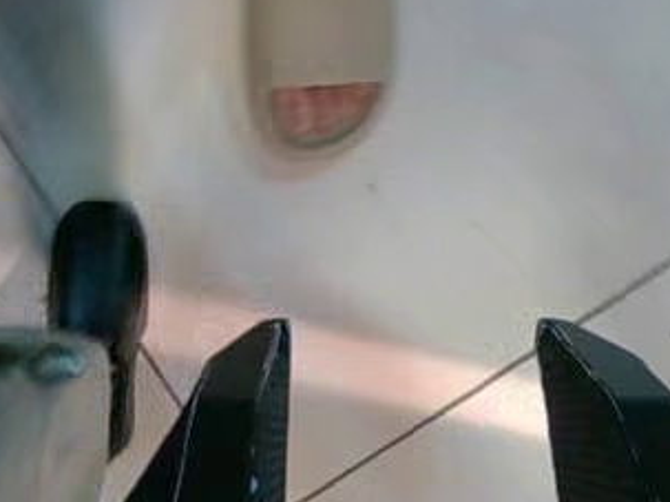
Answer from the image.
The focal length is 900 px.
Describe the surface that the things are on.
They are on a pale, smooth tiled floor with thin dark lines between the tiles.
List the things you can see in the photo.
A beige item with a reddish rounded end, a black item with a rounded end and a narrow lower part, a pale greyish item at the left edge, and two black gripper jaws.
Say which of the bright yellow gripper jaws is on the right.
There is a jaw on the right, but both jaws are black, not yellow.
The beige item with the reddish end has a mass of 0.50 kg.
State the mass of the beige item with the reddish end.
0.50 kg
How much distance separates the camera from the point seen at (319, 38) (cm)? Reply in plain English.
The point seen at (319, 38) is at a depth of 59.3 centimeters.
